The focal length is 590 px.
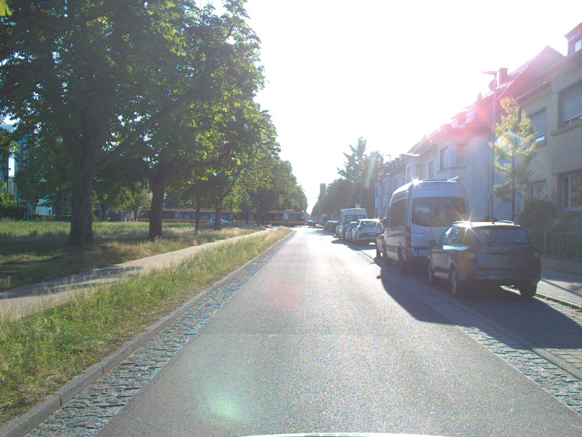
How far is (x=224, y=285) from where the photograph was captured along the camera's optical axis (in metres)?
14.0

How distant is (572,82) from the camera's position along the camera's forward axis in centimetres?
2108

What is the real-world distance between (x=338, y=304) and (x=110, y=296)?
3837mm

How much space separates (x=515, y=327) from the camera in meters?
8.42

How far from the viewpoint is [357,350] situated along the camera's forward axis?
661 centimetres

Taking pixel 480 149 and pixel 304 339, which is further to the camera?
pixel 480 149

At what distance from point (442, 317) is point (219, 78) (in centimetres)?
1264

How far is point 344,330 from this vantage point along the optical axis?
312 inches

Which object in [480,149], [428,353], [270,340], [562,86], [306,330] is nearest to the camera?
[428,353]

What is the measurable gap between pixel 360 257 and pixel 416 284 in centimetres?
1116

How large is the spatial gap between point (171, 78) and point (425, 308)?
1185cm

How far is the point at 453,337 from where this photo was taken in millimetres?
7540

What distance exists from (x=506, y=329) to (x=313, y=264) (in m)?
12.2

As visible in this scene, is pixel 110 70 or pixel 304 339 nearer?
pixel 304 339

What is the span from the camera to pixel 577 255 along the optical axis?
52.7 feet

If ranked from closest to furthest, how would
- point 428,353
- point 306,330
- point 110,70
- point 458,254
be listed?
point 428,353 → point 306,330 → point 458,254 → point 110,70

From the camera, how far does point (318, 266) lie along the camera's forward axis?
19.4 m

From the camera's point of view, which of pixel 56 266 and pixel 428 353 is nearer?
pixel 428 353

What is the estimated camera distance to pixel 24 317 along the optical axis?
808 cm

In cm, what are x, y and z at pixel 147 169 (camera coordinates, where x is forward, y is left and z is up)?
(3096, 744, 242)

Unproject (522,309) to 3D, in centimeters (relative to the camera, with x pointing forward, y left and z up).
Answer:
(996, -400, -150)

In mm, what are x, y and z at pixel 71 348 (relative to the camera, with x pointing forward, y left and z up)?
(6417, 2345, -1328)

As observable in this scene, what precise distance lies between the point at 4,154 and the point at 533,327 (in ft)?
67.7
